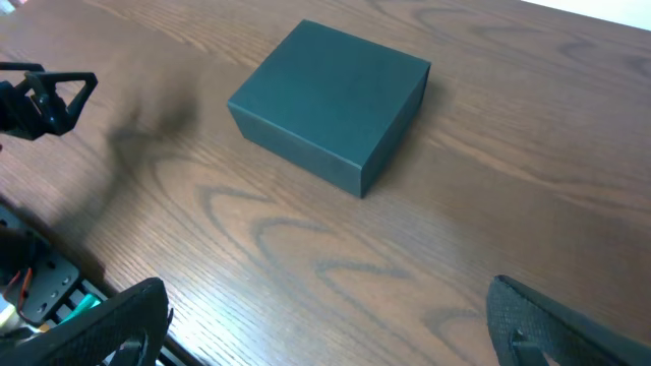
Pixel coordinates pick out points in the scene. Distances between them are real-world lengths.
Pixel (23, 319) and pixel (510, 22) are 79.5 cm apart.
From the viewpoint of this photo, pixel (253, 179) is 46.5 cm away.
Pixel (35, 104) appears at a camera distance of 35.3 cm.
